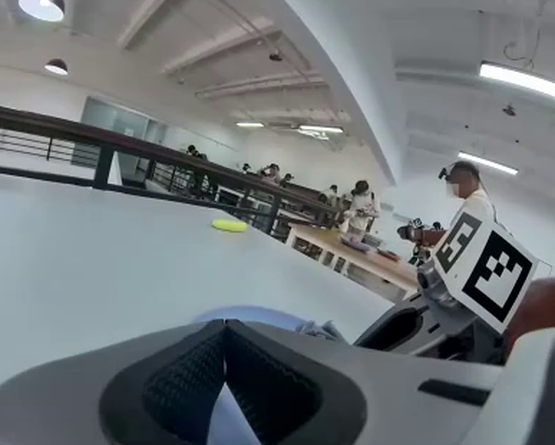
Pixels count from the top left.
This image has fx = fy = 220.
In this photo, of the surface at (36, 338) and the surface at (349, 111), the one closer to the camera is the surface at (36, 338).
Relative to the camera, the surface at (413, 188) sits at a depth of 527 cm.
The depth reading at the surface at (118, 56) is 387 cm.
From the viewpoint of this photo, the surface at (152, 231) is 50 cm away.
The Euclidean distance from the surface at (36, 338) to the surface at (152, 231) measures 41 cm.
